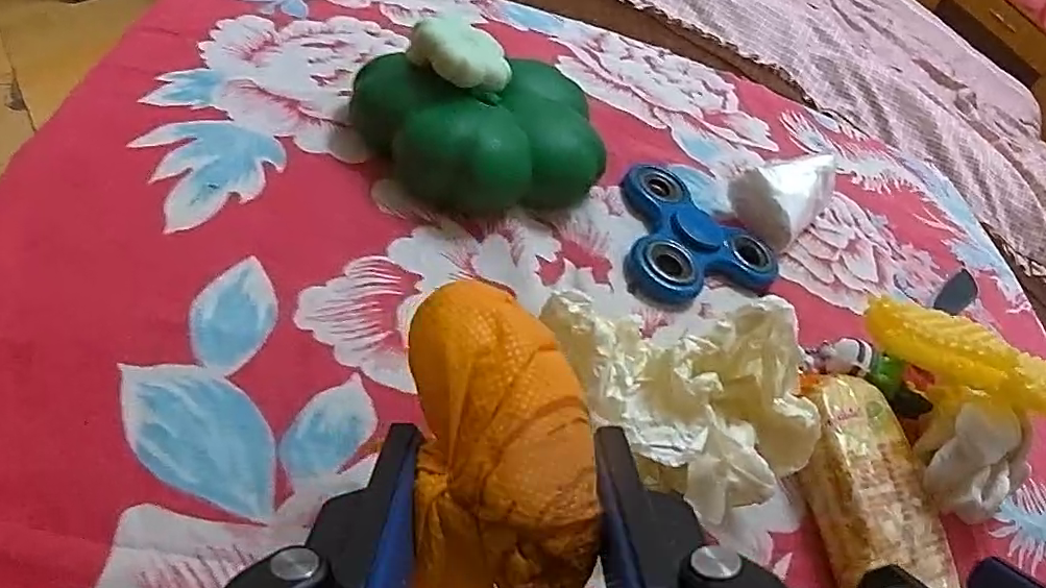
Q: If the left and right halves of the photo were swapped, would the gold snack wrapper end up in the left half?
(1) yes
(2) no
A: (1)
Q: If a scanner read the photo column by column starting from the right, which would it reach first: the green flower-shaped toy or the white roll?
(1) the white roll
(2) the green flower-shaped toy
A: (1)
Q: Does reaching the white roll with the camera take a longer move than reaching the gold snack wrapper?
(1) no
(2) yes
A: (2)
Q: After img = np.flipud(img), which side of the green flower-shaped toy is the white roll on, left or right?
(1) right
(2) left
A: (1)
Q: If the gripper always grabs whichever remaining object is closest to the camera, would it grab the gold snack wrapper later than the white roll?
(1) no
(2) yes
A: (1)
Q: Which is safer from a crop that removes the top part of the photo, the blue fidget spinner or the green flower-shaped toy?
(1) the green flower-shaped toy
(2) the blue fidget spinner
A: (2)
